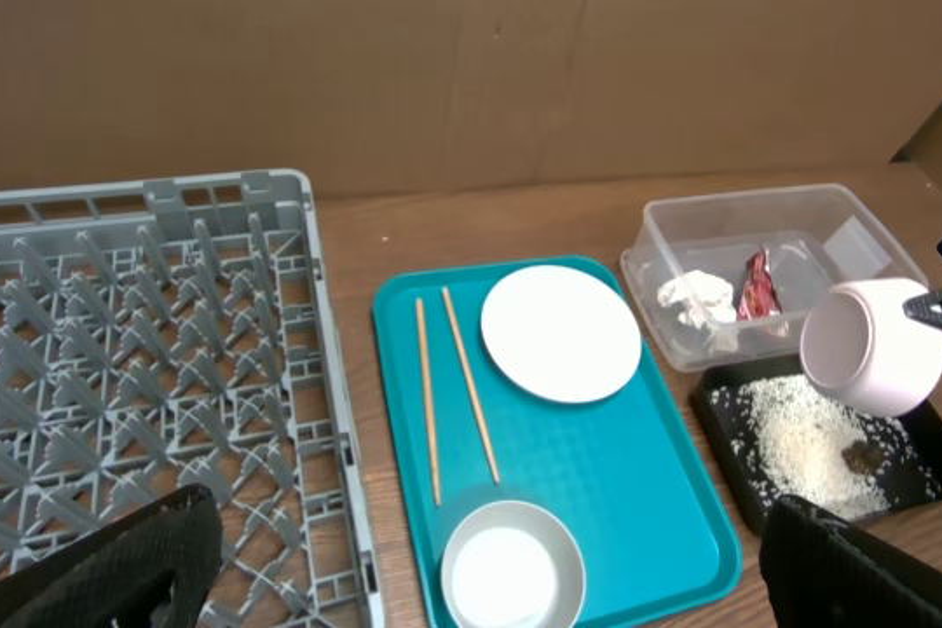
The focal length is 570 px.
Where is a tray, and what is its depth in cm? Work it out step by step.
Position in the image: (599, 459)
Endpoints: (399, 471), (680, 420)
Size in pixels = √((680 − 399)² + (471 − 420)²) = 286 px
Physical size ≈ 30.3 cm
Distance = focal length × physical size ÷ size in pixels = 570 × 30.3 ÷ 286 = 60.4 cm
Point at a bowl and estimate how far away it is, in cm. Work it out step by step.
Position in the image: (513, 564)
Endpoints: (442, 564), (583, 564)
Size in pixels = 583 − 442 = 141 px
Physical size ≈ 12.0 cm
Distance = focal length × physical size ÷ size in pixels = 570 × 12.0 ÷ 141 = 48.5 cm
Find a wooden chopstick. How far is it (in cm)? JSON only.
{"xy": [478, 410], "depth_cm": 59.3}
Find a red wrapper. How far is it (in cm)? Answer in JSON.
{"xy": [761, 299], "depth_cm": 70.8}
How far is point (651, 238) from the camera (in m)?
0.652
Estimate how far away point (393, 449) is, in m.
0.562
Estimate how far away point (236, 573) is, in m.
0.466
